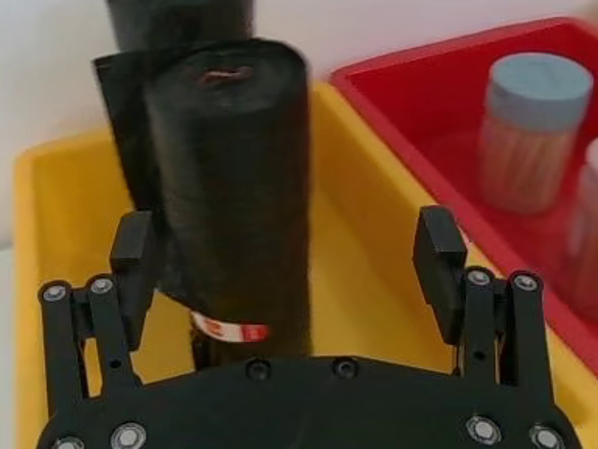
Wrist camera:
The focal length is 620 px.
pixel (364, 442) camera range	0.10 m
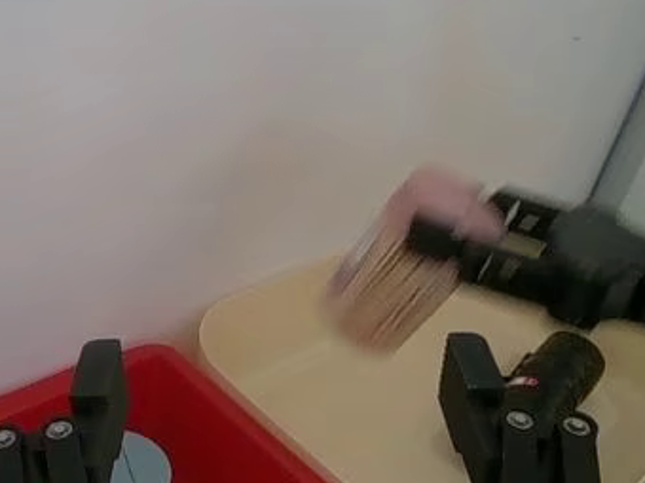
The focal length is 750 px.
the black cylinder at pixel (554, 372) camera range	0.55 m
